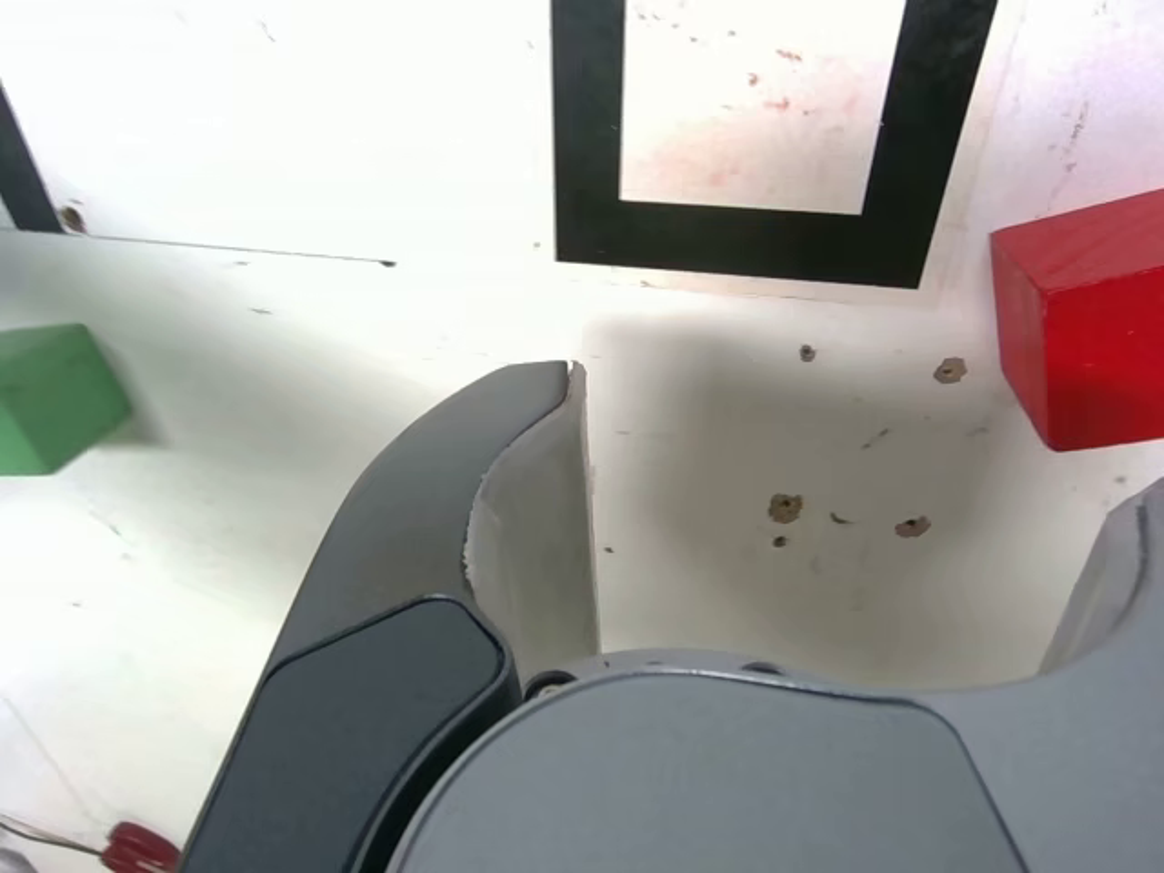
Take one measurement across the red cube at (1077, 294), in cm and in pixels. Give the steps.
Physical size: about 5.7 cm
Opposite edges: (1077, 210), (1077, 450)
Size in pixels = 450 - 210 = 240 px
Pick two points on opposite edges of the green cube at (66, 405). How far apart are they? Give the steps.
Physical size: about 5.0 cm
Opposite edges: (66, 324), (66, 464)
Size in pixels = 464 - 324 = 140 px
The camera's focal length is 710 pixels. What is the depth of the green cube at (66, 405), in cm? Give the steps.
Depth = focal length * physical size / size in pixels = 710 * 5.0 / 140 = 25.4 cm
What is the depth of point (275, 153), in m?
0.203
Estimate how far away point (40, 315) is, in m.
0.258
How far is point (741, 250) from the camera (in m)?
0.189
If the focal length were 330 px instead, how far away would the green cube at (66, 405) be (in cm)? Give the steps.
Depth = focal length * physical size / size in pixels = 330 * 5.0 / 140 = 11.8 cm
